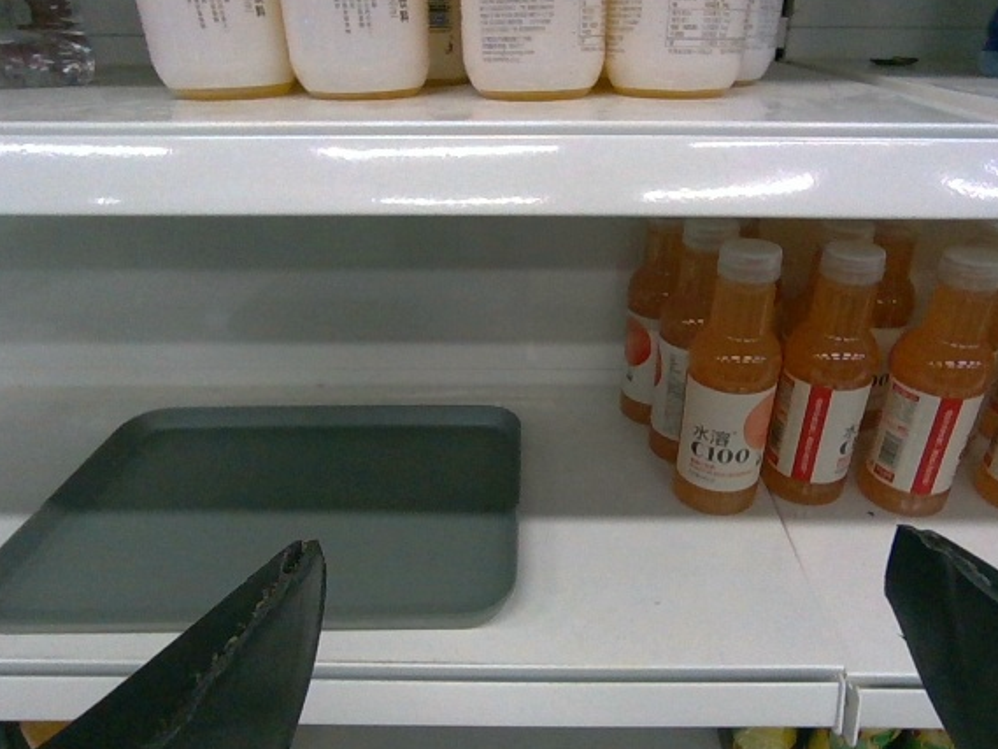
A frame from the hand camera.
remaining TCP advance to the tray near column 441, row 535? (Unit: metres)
I'd say 0.297 m.
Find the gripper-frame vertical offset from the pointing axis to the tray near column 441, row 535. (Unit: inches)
You'd move 10.0 in down.
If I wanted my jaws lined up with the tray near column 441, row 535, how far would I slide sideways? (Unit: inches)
Should be 3.3 in left.
